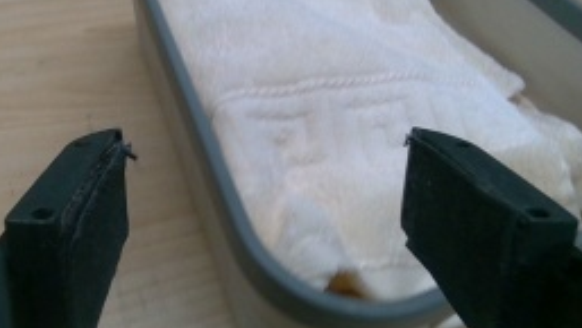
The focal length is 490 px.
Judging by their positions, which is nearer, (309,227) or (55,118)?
(309,227)

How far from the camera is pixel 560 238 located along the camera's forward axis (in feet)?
0.248

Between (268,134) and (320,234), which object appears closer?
(320,234)

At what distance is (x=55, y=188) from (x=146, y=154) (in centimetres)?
18.8

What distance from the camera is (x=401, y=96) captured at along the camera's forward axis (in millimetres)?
223

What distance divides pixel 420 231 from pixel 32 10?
1.045ft

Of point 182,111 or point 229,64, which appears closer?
point 182,111

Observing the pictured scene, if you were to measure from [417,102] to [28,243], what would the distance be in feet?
0.613

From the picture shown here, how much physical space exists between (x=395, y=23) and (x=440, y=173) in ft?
0.621

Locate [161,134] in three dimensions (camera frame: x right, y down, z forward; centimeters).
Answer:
(-7.2, -1.6, 26.6)

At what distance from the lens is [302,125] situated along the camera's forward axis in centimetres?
20.2

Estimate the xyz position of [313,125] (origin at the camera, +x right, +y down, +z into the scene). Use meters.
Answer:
(0.009, -0.016, 0.204)

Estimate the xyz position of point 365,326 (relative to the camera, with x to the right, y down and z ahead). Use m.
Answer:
(0.018, 0.041, 0.131)

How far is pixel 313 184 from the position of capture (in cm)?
18.8

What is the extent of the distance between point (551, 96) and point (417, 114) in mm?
84

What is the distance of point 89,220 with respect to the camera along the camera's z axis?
0.237ft

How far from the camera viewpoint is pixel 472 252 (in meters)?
0.085

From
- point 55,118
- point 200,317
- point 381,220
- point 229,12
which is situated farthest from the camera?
point 55,118

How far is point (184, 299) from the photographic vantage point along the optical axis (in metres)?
0.211

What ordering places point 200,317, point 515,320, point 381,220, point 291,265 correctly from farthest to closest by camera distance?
point 200,317
point 381,220
point 291,265
point 515,320

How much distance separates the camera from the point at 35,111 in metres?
0.259

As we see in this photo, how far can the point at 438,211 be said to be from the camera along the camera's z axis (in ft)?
0.310

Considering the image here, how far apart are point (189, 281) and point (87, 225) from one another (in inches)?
5.97
